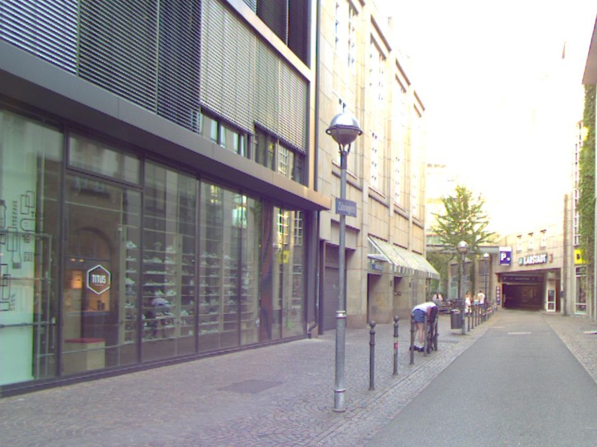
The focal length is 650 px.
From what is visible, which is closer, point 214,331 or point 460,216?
point 214,331

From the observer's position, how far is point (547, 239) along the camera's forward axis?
1815 inches

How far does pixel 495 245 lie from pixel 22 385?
162 ft

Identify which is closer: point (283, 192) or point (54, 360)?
point (54, 360)

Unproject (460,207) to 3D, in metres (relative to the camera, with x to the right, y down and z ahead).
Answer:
(10.82, -0.99, 42.88)

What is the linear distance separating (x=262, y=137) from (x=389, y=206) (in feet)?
53.7

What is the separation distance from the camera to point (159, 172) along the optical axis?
13159 mm

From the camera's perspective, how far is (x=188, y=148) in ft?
40.8

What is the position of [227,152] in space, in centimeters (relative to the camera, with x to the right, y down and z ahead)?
(-141, -138, 1363)

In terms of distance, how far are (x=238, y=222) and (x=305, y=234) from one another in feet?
11.8

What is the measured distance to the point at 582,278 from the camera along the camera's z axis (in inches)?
1564

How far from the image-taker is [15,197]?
32.0 ft

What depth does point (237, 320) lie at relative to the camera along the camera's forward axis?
1577 centimetres

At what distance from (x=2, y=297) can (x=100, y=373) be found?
6.41ft

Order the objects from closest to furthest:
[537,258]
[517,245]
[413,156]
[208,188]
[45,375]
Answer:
[45,375], [208,188], [413,156], [537,258], [517,245]

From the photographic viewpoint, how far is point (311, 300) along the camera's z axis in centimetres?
2017

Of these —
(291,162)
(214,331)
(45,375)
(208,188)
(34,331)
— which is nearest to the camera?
(45,375)

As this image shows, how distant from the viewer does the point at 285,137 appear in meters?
18.3

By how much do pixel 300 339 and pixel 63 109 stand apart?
30.8 ft

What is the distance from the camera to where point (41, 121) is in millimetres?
10243

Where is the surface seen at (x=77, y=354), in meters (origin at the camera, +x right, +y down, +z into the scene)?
(-3.57, 2.05, 10.71)

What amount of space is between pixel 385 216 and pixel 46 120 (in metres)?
22.7

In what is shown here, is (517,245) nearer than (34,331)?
No
